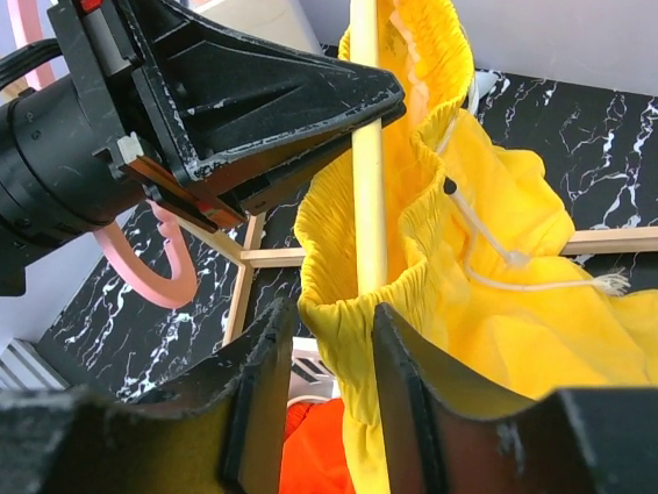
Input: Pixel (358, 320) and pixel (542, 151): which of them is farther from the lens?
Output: pixel (542, 151)
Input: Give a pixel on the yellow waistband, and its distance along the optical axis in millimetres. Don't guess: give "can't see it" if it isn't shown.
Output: (364, 315), 143 millimeters
